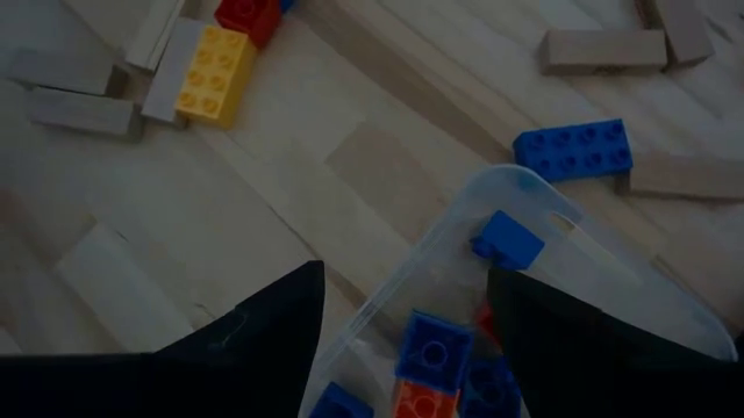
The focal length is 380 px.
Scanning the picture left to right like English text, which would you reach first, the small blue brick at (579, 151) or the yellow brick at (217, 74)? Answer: The yellow brick.
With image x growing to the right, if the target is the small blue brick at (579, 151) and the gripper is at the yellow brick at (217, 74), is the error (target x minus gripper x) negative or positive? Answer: Positive.
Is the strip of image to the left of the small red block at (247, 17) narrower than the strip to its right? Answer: Yes.
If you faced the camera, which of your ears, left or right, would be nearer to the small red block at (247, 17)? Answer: Right.
